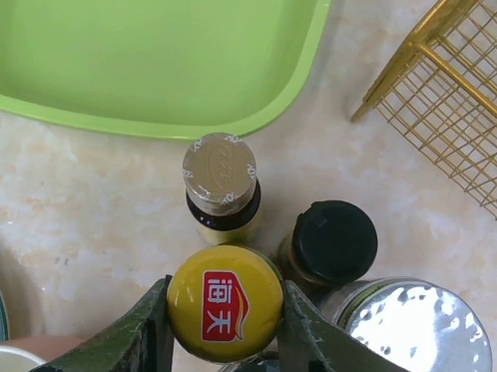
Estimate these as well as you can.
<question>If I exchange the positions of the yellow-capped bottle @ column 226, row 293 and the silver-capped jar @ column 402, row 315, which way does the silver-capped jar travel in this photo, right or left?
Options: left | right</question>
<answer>left</answer>
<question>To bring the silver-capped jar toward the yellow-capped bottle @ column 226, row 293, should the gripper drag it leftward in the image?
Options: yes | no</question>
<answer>yes</answer>
